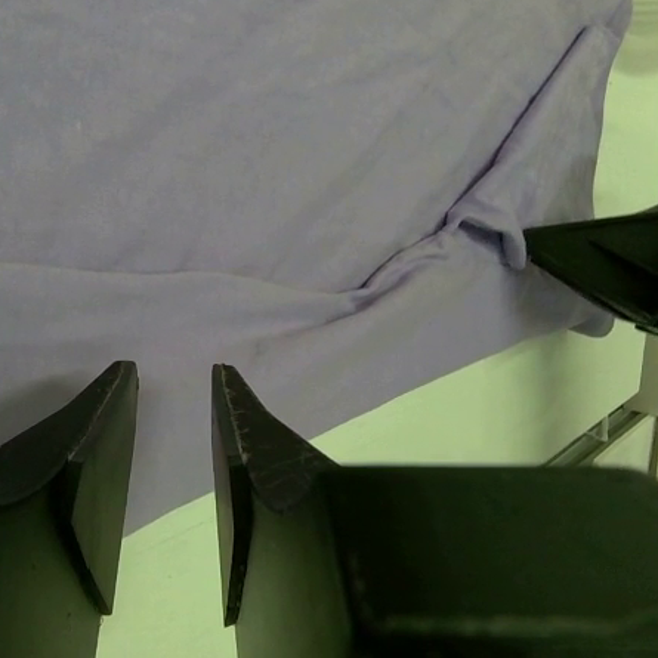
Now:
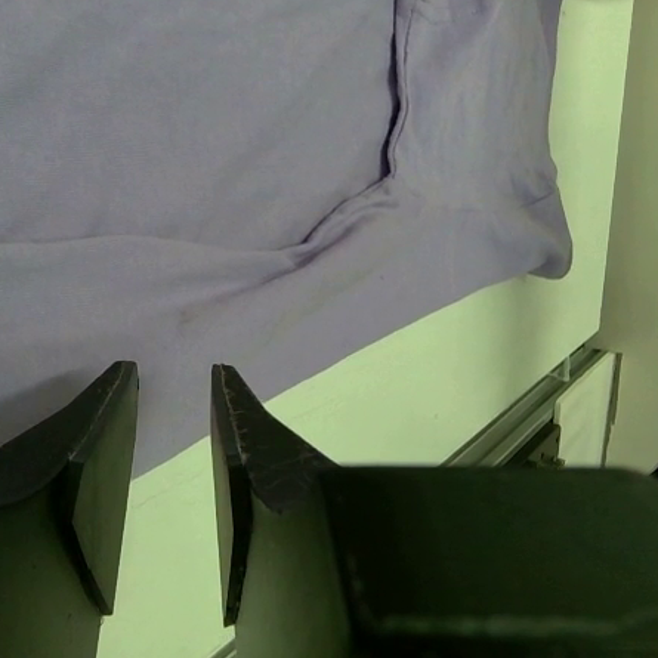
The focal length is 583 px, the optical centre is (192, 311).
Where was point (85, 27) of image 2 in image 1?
[190, 88]
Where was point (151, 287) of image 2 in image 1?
[228, 320]
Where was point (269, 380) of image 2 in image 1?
[325, 415]
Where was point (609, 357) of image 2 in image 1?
[649, 420]
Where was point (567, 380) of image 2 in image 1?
[605, 440]
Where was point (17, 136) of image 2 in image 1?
[127, 180]
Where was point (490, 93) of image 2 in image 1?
[538, 157]
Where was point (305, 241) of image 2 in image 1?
[363, 286]
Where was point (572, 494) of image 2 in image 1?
on the gripper
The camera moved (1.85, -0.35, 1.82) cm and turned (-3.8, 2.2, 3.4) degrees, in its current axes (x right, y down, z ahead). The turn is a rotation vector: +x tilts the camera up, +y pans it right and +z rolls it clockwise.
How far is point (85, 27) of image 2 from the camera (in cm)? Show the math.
In image 1: (190, 88)
Lens distortion: small
Without the rotation = (190, 88) rotated by (3.8, -2.2, -3.4) degrees = (152, 43)
Shift in x = 152 - 85 = 67 px
Pixels from centre = 152 - 192 = -40 px
Depth = (focal length · move right - pixels from centre · move ahead) / shift = (583 · 1.85 - (-40) · 1.82) / 67 = (1078.55 - (-72.8)) / 67 = 1151.35 / 67 = 17.2 cm
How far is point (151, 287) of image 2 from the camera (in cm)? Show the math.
In image 1: (228, 320)
Lens distortion: small
Without the rotation = (228, 320) rotated by (3.8, -2.2, -3.4) degrees = (205, 280)
Shift in x = 205 - 151 = 54 px
Pixels from centre = 205 - 192 = 13 px
Depth = (focal length · move right - pixels from centre · move ahead) / shift = (583 · 1.85 - 13 · 1.82) / 54 = (1078.55 - 23.66) / 54 = 1054.89 / 54 = 19.5 cm
